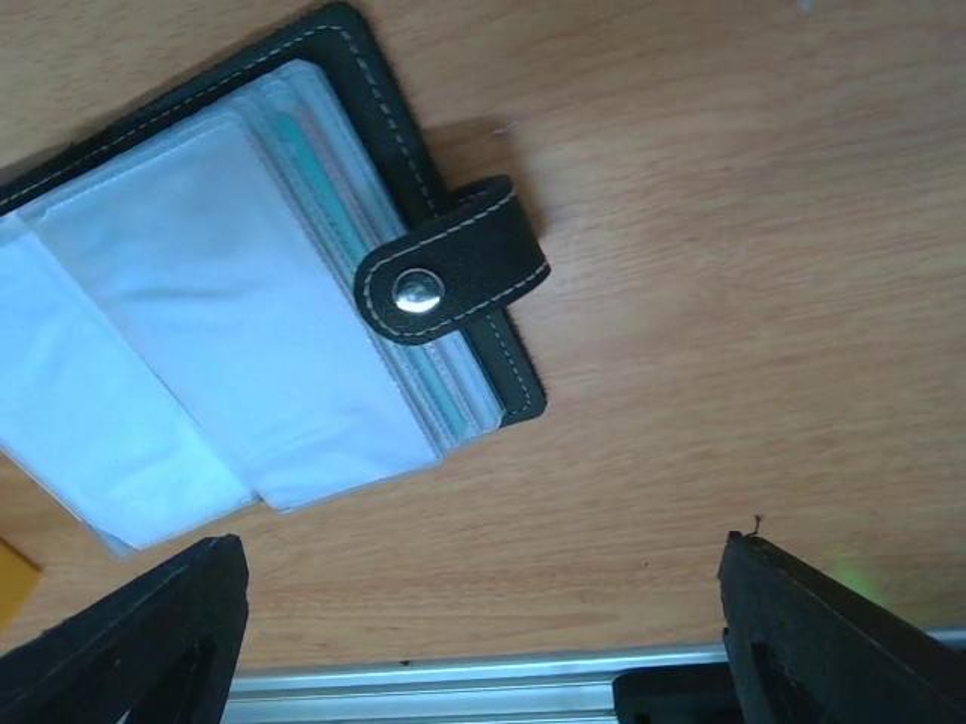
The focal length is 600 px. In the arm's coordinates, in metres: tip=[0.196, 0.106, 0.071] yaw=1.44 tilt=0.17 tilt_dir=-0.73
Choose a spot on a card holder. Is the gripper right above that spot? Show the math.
Card holder: pixel (471, 240)
Where the gripper would land: (508, 358)
Offset right in the image ≈ -0.007 m
Offset up in the image ≈ 0.037 m
Image right, in the arm's axes = (cos(yaw), sin(yaw)) = (cos(1.44), sin(1.44)) = (0.130, 0.991)
Image up, in the arm's axes = (-sin(yaw), cos(yaw)) = (-0.991, 0.130)
Move = offset right × image right + offset up × image up = -0.007 × (0.130, 0.991) + 0.037 × (-0.991, 0.130) = (-0.038, -0.002) m
Goal = tip + move = (0.196, 0.106) + (-0.038, -0.002) = (0.158, 0.104) m
Distance to move = √((-0.038)² + (-0.002)²) = 0.038 m
Lined up (within 0.02 m)? 0.038 ≥ 0.02, so no
